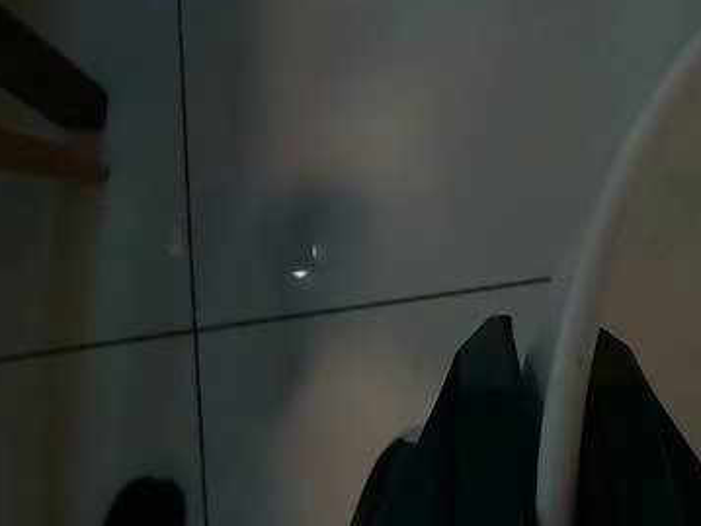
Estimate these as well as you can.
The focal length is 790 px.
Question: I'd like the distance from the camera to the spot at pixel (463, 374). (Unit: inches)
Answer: Somewhere near 3 inches.

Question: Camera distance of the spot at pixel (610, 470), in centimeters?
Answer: I'd estimate 7 centimeters.

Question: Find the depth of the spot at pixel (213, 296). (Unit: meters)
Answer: Looks like 0.79 meters.

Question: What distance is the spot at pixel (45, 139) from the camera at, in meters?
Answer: 0.88 meters, roughly.

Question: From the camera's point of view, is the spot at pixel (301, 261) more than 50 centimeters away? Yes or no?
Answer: Yes

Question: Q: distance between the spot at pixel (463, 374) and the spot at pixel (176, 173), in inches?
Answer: Roughly 31 inches.

